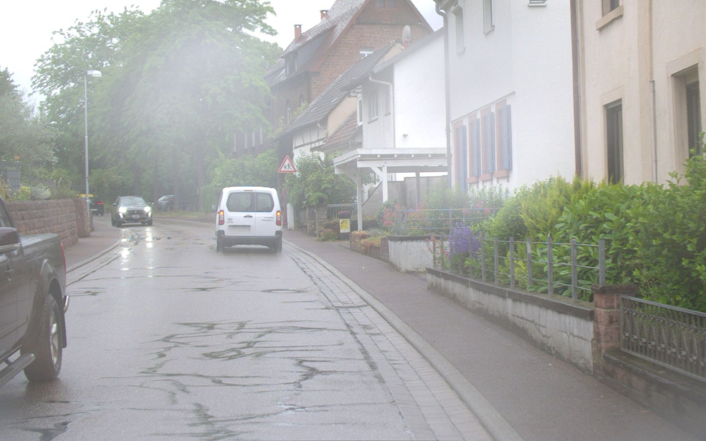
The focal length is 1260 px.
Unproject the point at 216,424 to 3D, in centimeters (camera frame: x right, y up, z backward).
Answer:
(-94, -140, -869)

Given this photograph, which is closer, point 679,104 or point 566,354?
point 566,354

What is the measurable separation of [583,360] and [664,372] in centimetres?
174

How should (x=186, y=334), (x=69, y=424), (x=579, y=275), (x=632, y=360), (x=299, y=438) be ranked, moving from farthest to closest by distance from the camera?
(x=186, y=334) > (x=579, y=275) > (x=632, y=360) > (x=69, y=424) > (x=299, y=438)

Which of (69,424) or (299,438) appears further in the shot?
(69,424)

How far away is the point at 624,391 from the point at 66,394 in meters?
4.29

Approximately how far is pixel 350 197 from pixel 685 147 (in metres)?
31.3

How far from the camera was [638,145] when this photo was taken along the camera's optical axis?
683 inches

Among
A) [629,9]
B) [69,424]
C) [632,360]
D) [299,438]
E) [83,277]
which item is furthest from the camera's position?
[83,277]

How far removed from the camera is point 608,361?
9.54 metres

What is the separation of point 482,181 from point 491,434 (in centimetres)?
2357

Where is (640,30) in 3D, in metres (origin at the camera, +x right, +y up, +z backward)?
(3.90, 2.58, -17.19)

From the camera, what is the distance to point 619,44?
18.3 meters

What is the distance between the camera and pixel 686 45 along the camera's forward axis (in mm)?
14779

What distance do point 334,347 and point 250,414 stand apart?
14.1 feet

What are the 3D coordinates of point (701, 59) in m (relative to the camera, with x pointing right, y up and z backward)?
(3.92, 1.81, -14.23)

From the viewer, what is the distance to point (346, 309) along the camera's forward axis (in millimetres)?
17882

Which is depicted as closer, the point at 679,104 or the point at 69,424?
the point at 69,424

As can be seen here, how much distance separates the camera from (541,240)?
13818 mm

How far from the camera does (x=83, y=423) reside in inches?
337

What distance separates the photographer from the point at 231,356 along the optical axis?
12.1 metres

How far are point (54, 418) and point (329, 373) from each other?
3.03m

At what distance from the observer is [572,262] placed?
12312mm
